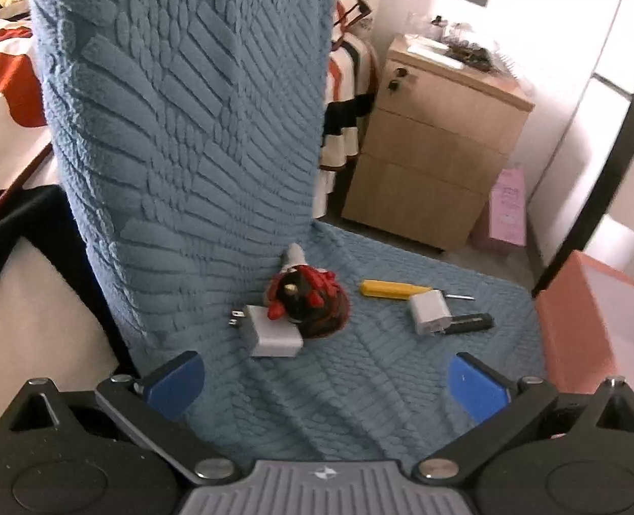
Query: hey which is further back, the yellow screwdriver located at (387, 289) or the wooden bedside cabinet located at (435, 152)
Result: The wooden bedside cabinet
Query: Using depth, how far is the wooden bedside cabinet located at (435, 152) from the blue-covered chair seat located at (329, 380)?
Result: 78.1 centimetres
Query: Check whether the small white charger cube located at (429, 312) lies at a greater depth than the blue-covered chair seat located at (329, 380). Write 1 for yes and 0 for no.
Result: 1
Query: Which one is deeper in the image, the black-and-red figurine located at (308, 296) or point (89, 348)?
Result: The black-and-red figurine located at (308, 296)
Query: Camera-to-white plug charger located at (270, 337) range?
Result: 35.6 centimetres
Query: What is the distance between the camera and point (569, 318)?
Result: 41.8 centimetres
